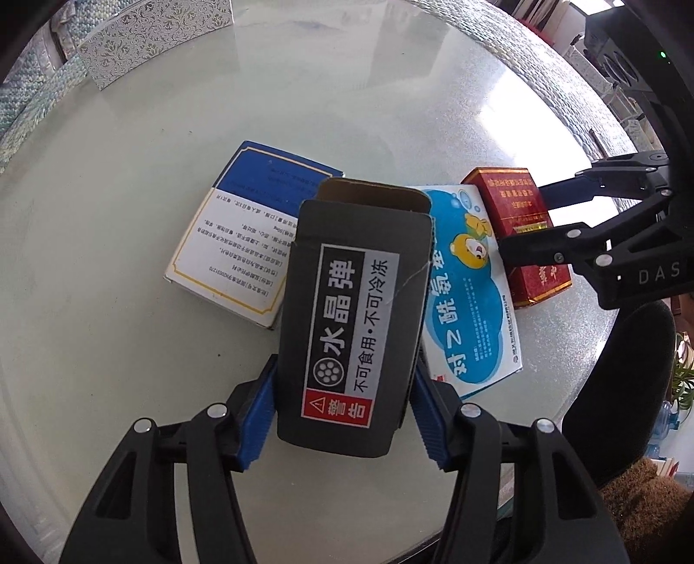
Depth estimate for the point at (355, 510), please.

11.7 centimeters

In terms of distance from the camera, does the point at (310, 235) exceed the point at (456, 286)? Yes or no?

no

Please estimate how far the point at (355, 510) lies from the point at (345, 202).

16.3 centimeters

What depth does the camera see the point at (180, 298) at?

12.6 centimeters

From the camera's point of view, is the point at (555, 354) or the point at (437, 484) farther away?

the point at (555, 354)

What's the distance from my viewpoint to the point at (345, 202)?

9.9 centimeters

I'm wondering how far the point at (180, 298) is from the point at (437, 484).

18.6 centimeters

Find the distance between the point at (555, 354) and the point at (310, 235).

19.3 centimeters

